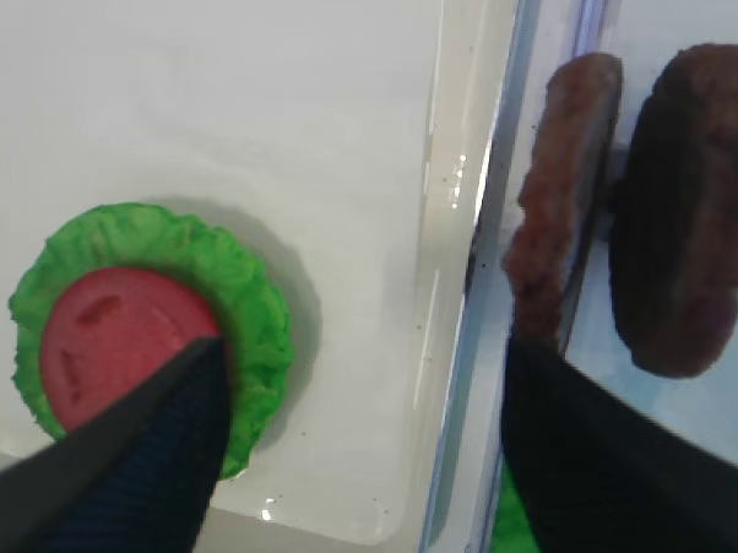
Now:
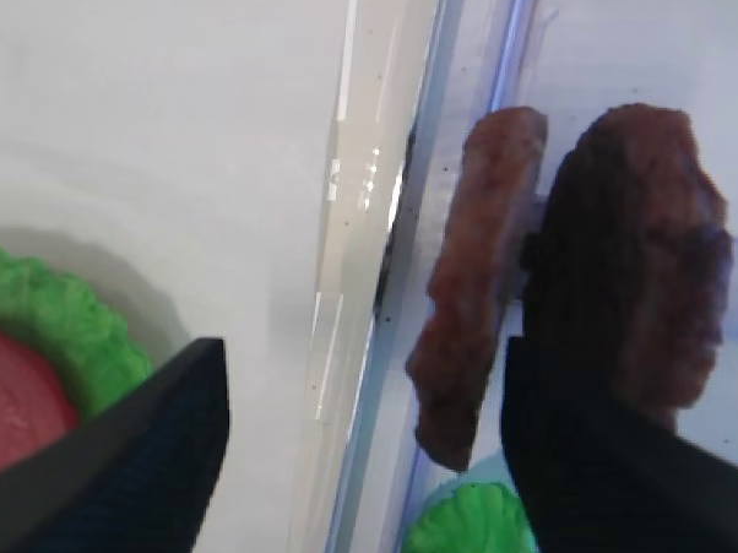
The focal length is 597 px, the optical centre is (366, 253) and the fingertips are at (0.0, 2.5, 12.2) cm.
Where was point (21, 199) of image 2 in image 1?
[178, 171]
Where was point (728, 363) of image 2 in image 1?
out of view
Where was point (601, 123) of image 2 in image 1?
[672, 64]
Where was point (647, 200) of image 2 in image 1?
[707, 115]
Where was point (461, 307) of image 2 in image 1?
[547, 210]
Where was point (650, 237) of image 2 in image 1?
[708, 141]
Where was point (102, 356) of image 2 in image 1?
[246, 295]
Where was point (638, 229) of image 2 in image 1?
[699, 141]
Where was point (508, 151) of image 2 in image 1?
[585, 83]
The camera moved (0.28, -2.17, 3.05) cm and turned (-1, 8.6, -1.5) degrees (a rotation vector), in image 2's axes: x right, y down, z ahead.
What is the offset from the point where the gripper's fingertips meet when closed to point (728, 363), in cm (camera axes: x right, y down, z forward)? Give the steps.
In image 1: out of view, so can't triangulate
Depth ≈ 20.6 cm
Right of the camera = (x - centre x) × depth / focal length = (728 - 366) × 20.6 / 597 = 12.5 cm
Down from the camera = (y - centre y) × depth / focal length = (363 - 253) × 20.6 / 597 = 3.8 cm
Offset = (right, down, depth) - fingertips = (12.5, 3.8, 20.6) - (0.0, 2.5, 12.2) = (12.5, 1.3, 8.4) cm
Between the fingers? no
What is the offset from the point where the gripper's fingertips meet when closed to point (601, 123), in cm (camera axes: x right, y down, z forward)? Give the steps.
In image 1: (672, 64)
Lens distortion: small
Corrected for the turn = (672, 64) rotated by (1, -8.6, 1.5) degrees = (572, 71)
Disparity in y = 71 - 123 = -52 px
Pixels from centre = 71 - 253 = -182 px
Depth = (focal length × move down - pixels from centre × move ahead) / disparity = (597 × (-2.17) - (-182) × 3.05) / (-52) = (-1295.49 - (-555.1)) / (-52) = -740.39 / (-52) = 14.2 cm
Right of the camera = (x - centre x) × depth / focal length = (601 - 366) × 14.2 / 597 = 5.6 cm
Down from the camera = (y - centre y) × depth / focal length = (123 - 253) × 14.2 / 597 = -3.1 cm
Offset = (right, down, depth) - fingertips = (5.6, -3.1, 14.2) - (0.0, 2.5, 12.2) = (5.6, -5.6, 2.0) cm
Between the fingers? no
